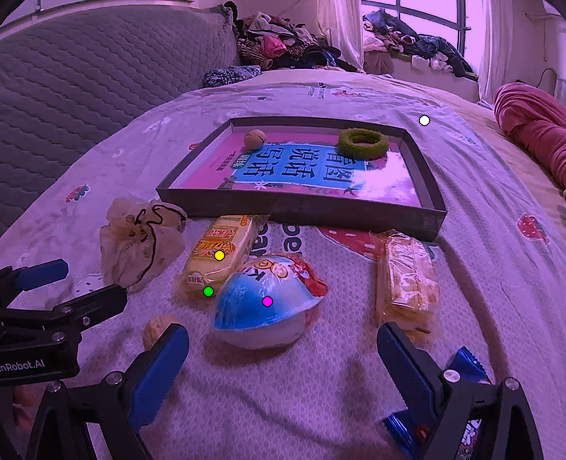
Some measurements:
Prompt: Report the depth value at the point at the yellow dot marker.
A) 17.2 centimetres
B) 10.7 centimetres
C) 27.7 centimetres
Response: A) 17.2 centimetres

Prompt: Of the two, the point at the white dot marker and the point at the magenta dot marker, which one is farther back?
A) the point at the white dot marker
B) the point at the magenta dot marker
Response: A) the point at the white dot marker

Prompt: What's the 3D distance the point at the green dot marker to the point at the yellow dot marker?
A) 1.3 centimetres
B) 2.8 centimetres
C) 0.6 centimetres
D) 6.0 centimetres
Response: B) 2.8 centimetres

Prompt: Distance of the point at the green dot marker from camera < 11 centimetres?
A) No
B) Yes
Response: A) No

